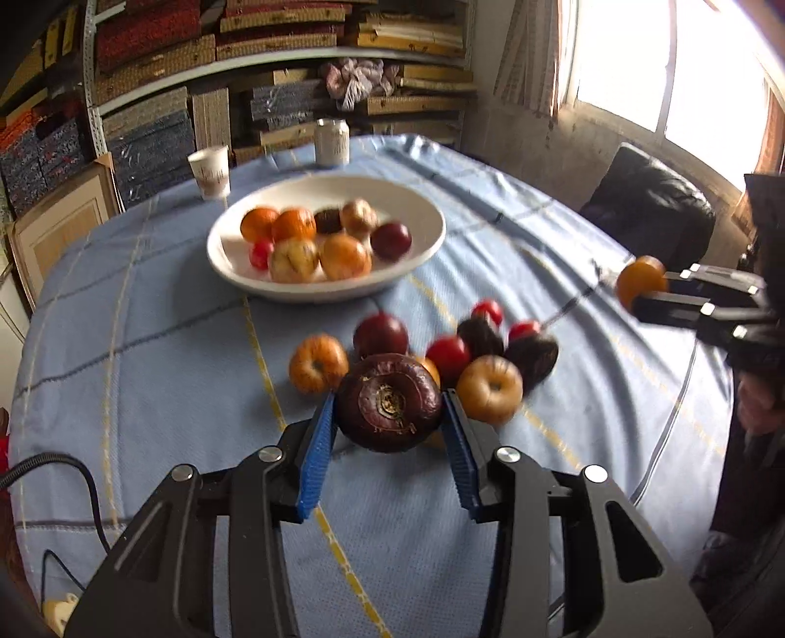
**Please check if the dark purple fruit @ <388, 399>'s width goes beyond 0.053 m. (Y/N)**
N.

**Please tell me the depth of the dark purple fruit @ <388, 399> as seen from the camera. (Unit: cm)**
11.1 cm.

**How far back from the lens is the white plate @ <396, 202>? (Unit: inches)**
14.3 in.

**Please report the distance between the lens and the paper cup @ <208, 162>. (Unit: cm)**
36.5 cm.

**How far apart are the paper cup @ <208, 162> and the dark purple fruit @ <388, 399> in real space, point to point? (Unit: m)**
0.474 m.

